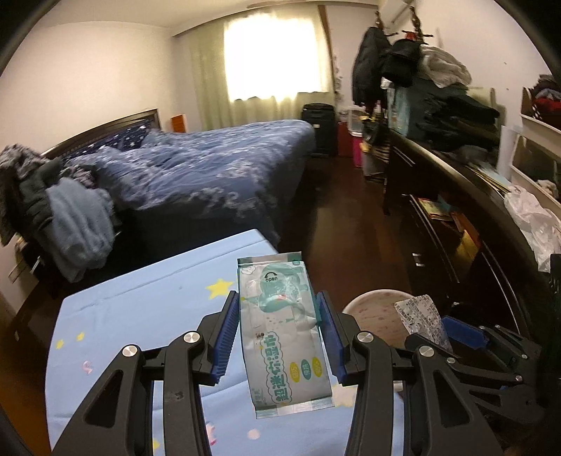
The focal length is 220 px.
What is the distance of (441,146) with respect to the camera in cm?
55.5

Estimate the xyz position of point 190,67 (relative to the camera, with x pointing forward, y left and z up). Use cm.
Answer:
(239.2, 137.9, 277.4)

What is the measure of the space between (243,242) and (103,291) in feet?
1.162

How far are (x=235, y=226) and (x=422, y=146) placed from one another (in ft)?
2.740

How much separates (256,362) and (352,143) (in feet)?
8.847

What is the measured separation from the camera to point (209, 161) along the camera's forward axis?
2.587 ft

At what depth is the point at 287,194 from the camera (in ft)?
3.619

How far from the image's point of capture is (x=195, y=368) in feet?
0.204

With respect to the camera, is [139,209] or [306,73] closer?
[139,209]

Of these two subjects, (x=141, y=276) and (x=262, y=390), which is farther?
(x=141, y=276)

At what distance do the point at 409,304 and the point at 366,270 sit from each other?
0.933 m

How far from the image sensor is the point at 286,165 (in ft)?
2.978

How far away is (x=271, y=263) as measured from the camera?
13.9 centimetres

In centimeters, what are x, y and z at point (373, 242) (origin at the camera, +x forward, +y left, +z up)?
(120.3, -58.3, -0.6)

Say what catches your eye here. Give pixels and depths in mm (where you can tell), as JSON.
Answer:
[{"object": "bin", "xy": [374, 312], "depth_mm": 442}, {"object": "blue star-print table", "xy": [140, 315], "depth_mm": 312}, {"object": "chair", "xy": [62, 210]}, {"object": "dark dresser", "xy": [455, 210]}, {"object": "dark blue quilt", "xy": [210, 168], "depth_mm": 733}]

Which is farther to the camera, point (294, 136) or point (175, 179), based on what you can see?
point (294, 136)

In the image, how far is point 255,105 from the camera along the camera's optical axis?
2.703 meters

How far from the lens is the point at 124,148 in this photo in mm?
1610
